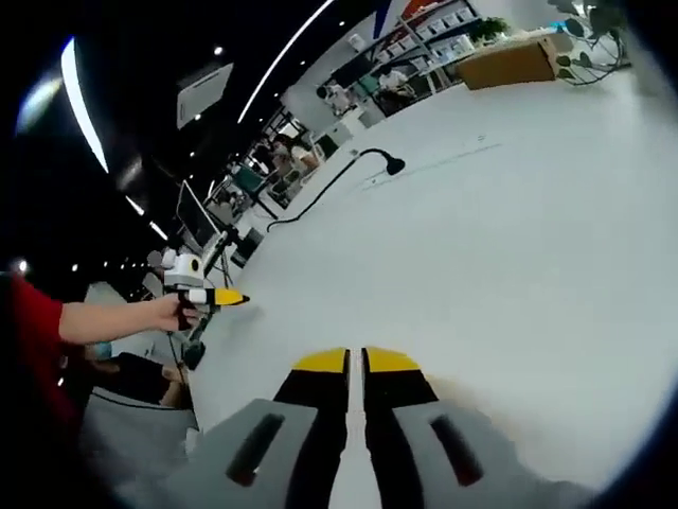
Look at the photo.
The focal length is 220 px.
* **pixel <512, 312> range from camera:** 0.115 m
* **distance from camera to pixel <379, 55>:** 4.038 m
* **straight-line distance pixel <512, 312> to pixel <387, 86>:** 4.819 m
